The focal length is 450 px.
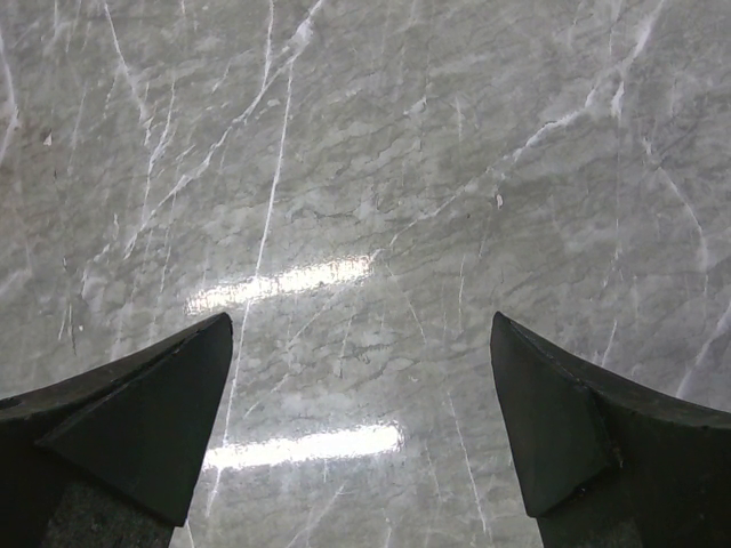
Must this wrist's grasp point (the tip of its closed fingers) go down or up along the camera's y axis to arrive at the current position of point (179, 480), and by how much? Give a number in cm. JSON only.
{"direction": "down", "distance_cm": 3.4}

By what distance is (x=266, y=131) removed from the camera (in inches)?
12.71

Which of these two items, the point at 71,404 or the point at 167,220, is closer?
the point at 71,404

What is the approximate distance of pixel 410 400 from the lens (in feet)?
0.947

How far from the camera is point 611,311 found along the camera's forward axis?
0.265 metres

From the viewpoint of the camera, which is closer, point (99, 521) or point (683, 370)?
point (99, 521)

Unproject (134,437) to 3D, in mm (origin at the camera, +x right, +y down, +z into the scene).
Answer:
(-49, 34, 90)

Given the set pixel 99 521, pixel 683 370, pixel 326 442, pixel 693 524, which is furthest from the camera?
pixel 326 442

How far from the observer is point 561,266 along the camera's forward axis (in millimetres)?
273

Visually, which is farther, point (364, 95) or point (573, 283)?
point (364, 95)

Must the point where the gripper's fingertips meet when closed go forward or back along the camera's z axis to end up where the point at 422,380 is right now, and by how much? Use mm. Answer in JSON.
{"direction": "forward", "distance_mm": 138}

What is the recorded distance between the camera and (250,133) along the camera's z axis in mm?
326

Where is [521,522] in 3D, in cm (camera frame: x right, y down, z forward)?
(8.9, 15.2, 26.9)

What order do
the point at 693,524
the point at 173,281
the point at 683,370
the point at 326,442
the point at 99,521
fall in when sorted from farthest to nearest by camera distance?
the point at 173,281, the point at 326,442, the point at 683,370, the point at 99,521, the point at 693,524

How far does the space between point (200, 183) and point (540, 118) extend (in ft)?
0.793

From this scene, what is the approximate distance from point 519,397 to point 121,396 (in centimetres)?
9.4

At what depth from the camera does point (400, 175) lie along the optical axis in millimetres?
299

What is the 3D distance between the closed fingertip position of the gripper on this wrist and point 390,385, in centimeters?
15.4

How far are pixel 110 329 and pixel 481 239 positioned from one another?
0.936 feet

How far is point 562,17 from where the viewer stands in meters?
0.281

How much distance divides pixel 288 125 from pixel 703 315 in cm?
28.9

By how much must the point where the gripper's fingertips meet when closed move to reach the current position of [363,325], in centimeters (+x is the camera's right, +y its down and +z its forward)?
(-0.2, 1.8, 14.9)

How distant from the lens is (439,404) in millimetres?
285

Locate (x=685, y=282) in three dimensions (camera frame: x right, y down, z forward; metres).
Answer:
(0.180, 0.006, 0.257)

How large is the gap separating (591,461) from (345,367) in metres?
0.230

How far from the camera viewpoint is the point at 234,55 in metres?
0.333

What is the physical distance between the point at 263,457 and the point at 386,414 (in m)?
0.093
